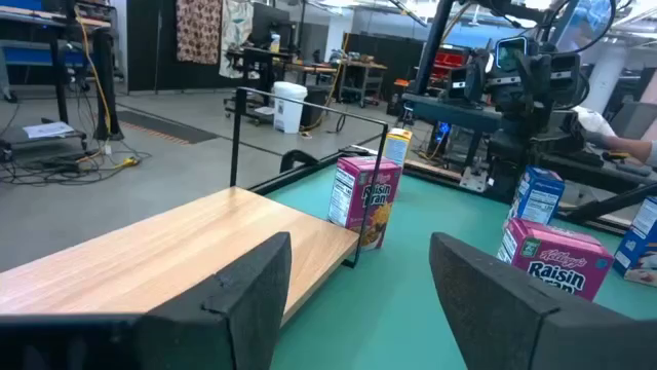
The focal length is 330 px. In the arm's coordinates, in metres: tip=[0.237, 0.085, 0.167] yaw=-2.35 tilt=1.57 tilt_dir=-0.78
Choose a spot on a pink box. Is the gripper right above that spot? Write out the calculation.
Pink box: pixel (383, 195)
Spot straight below the gripper: below the picture
Gap right in the picture ≈ 0.070 m
Gap up in the picture ≈ 0.298 m
Picture right, in the arm's axes = (cos(yaw), sin(yaw)) = (cos(-2.35), sin(-2.35)) = (-0.703, -0.711)
Picture up, in the arm's axes = (-sin(yaw), cos(yaw)) = (0.711, -0.703)
Move = gap right × picture right + gap up × picture up = 0.070 × (-0.703, -0.711) + 0.298 × (0.711, -0.703) = (0.163, -0.259) m
Target = tip + move = (0.237, 0.085) + (0.163, -0.259) = (0.400, -0.174) m
Length of the move = √(0.163² + (-0.259)²) = 0.306 m
Lined up (within 0.02 m)? 0.306 ≥ 0.02, so no
